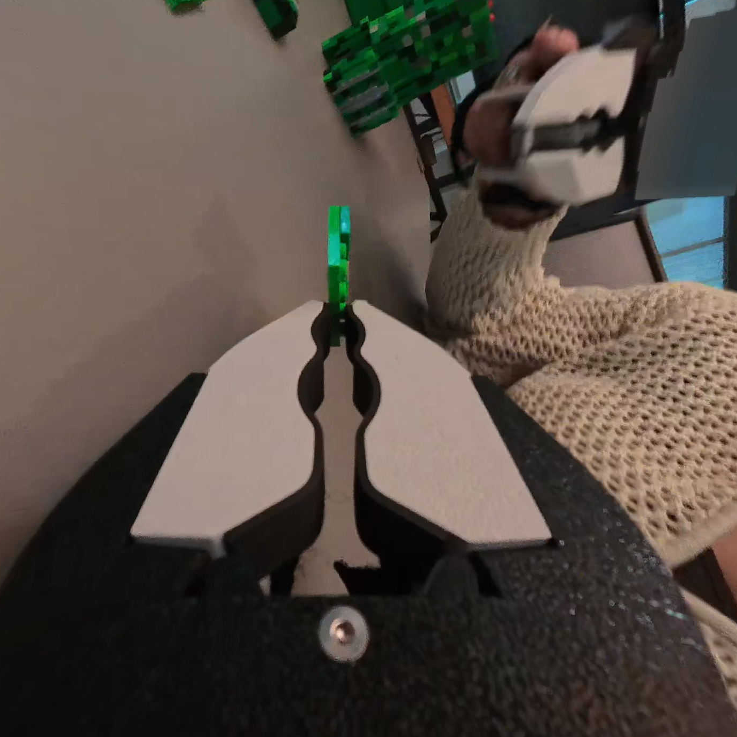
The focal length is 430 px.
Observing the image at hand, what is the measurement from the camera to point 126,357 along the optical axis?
11.6 centimetres

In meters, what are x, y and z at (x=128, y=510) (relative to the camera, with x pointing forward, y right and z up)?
(0.066, -0.038, -0.022)

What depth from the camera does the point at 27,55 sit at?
0.104 meters

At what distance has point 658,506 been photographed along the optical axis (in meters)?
0.272

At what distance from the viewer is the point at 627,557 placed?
0.067 m

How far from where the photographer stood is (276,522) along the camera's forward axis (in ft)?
0.225

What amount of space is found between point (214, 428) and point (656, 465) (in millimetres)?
295

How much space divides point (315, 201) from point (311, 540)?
0.820ft

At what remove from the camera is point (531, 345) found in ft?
1.285

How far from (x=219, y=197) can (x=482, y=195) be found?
0.510 feet

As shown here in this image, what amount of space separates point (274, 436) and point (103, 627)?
36 millimetres

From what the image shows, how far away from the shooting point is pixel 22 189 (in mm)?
96

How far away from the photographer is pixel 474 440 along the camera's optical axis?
83 mm

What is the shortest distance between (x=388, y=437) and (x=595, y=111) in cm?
19.4

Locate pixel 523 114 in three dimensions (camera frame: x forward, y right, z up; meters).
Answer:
(0.171, 0.062, 0.104)

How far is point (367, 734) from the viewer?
0.150 ft

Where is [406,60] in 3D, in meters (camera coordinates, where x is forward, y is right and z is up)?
(0.368, 0.032, 0.279)
